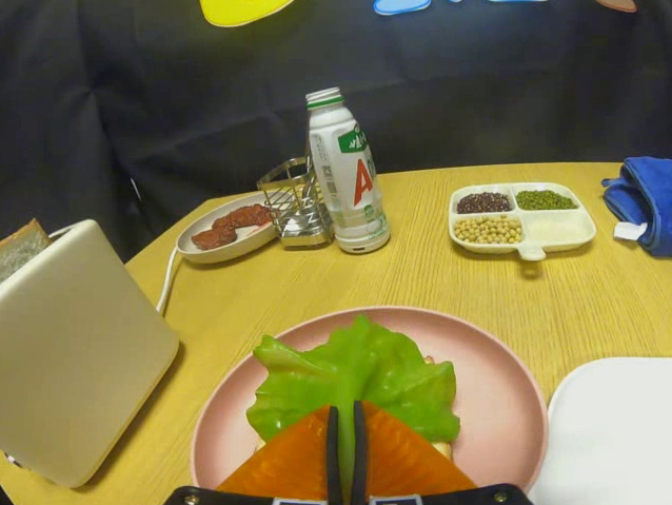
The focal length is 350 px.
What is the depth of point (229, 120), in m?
0.734
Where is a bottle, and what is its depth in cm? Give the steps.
Position in the image: (348, 172)
Opposite edges: (316, 178), (373, 164)
Size in the image = sqrt((373 - 316)**2 + (178 - 164)**2) = 59 px
True size ~ 6.2 cm
Depth = focal length * true size / size in the image = 350 * 6.2 / 59 = 36.8 cm
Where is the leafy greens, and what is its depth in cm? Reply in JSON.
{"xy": [355, 373], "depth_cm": 15.6}
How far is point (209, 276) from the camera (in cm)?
44.6
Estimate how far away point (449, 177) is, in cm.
53.4
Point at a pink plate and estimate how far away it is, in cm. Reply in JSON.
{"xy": [497, 373], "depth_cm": 18.6}
